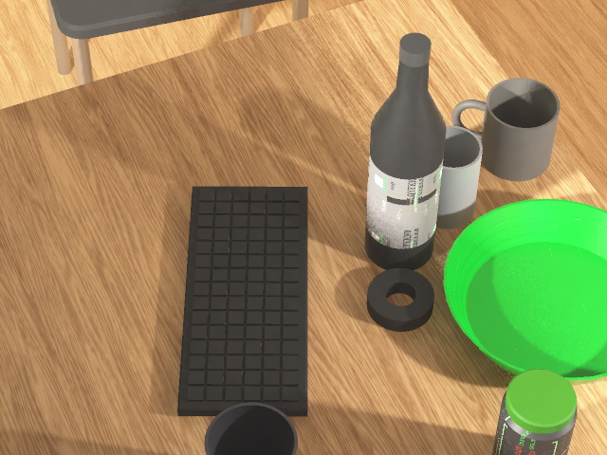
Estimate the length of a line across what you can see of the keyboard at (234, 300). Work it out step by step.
Actual size ≈ 12.8 cm
Opposite edges: (185, 300), (306, 301)
Apparent size = √((306 - 185)² + (301 - 300)²) = 121 px
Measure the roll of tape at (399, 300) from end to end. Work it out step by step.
Actual size ≈ 7.0 cm
Opposite edges: (367, 300), (433, 300)
Apparent size = 433 - 367 = 66 px
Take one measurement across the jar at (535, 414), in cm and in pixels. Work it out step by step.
Actual size ≈ 6.8 cm
Opposite edges: (501, 408), (575, 422)
Apparent size = √((575 - 501)² + (422 - 408)²) = 75 px
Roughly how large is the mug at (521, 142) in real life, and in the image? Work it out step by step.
Actual size ≈ 11.4 cm
Opposite edges: (493, 87), (538, 176)
Apparent size = √((538 - 493)² + (176 - 87)²) = 100 px
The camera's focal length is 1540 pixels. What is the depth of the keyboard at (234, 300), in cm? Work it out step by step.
Distance from the camera = focal length · actual size / apparent size = 1540 · 12.8 / 121 = 162.9 cm
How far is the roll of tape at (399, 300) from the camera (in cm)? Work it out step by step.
Distance from the camera = focal length · actual size / apparent size = 1540 · 7.0 / 66 = 163.3 cm
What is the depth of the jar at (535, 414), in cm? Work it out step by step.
Distance from the camera = focal length · actual size / apparent size = 1540 · 6.8 / 75 = 139.6 cm
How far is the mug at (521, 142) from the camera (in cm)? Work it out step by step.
Distance from the camera = focal length · actual size / apparent size = 1540 · 11.4 / 100 = 175.6 cm
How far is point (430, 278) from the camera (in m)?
1.659
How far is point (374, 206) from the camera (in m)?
1.606
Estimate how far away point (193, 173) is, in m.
1.756
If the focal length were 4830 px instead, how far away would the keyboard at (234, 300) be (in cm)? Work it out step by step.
Distance from the camera = focal length · actual size / apparent size = 4830 · 12.8 / 121 = 510.9 cm
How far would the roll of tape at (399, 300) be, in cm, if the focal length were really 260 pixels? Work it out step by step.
Distance from the camera = focal length · actual size / apparent size = 260 · 7.0 / 66 = 27.6 cm
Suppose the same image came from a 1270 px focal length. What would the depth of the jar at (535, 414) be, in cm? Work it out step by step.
Distance from the camera = focal length · actual size / apparent size = 1270 · 6.8 / 75 = 115.1 cm
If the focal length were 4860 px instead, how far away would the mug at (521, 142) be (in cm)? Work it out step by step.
Distance from the camera = focal length · actual size / apparent size = 4860 · 11.4 / 100 = 554.0 cm
